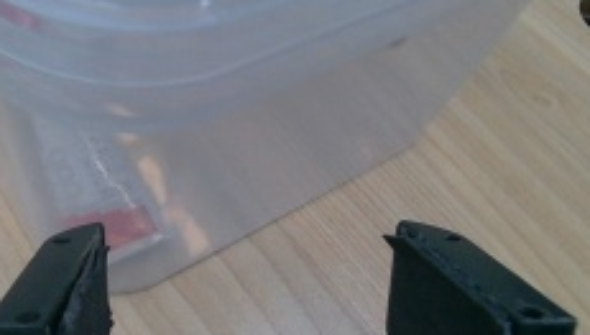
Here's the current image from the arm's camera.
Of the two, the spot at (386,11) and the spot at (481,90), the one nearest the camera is the spot at (386,11).
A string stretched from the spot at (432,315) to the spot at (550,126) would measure 214 millimeters.
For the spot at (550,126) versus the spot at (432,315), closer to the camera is the spot at (432,315).
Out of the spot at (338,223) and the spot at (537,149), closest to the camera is the spot at (338,223).
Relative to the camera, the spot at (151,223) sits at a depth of 179 millimeters.
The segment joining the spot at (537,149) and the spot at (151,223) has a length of 177 millimeters.
